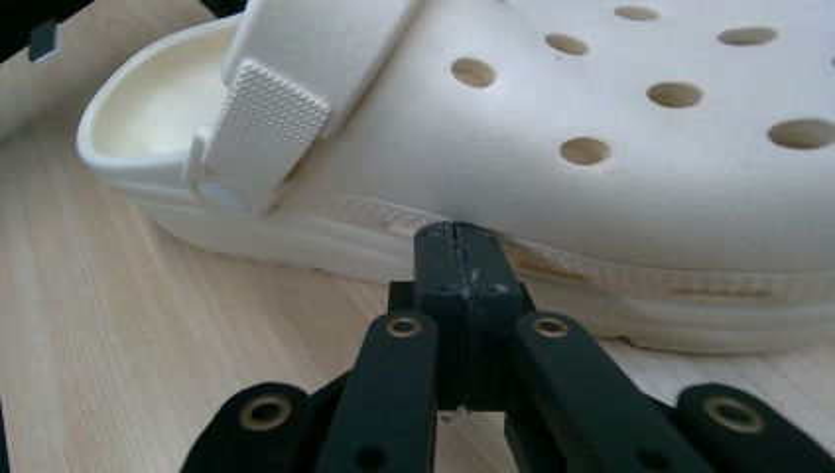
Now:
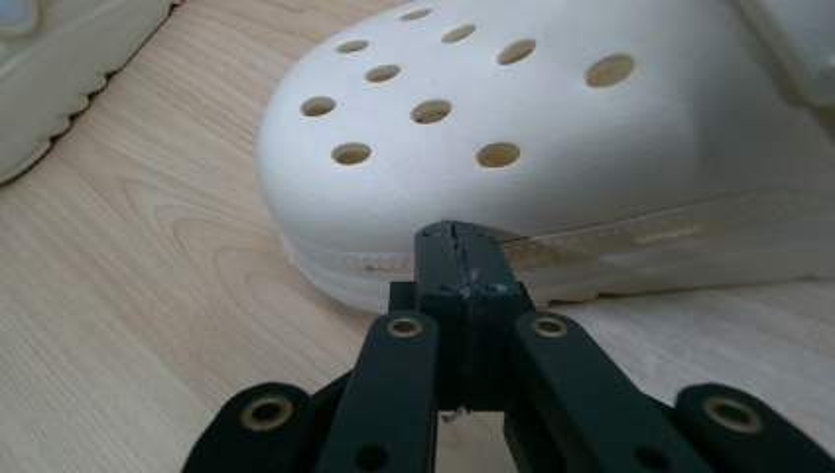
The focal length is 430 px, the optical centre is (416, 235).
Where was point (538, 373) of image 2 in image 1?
on the gripper
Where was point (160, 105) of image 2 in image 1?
hidden
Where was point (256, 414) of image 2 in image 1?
on the gripper
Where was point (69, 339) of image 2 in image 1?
out of view
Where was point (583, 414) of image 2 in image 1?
on the gripper
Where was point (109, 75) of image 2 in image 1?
hidden
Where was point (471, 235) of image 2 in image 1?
on the gripper
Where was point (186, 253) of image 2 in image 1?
out of view
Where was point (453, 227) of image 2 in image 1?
moved
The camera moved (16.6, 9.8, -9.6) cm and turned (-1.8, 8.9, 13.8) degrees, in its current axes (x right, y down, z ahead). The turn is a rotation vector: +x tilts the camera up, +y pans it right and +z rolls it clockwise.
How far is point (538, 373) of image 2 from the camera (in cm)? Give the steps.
In image 1: it moves with the camera, so can't triangulate
Depth by eye ≈ 6.2 cm
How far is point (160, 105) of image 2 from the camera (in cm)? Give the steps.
In image 1: hidden, so can't triangulate
Depth by eye ≈ 22.9 cm
